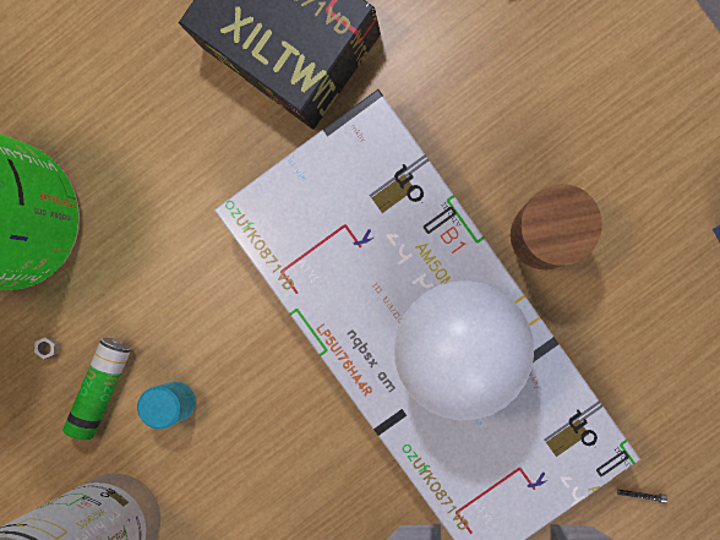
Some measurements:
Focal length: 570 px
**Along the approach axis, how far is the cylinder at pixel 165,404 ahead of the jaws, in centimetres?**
About 14.0 cm, forward only.

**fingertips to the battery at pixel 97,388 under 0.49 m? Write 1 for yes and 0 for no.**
1

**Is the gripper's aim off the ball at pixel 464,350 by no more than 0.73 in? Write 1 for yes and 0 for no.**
0

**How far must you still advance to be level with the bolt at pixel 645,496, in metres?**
That'd be 0.157 m.

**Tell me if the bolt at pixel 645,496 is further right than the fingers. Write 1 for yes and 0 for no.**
1

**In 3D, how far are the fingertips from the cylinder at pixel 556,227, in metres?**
0.153 m from the fingertips.

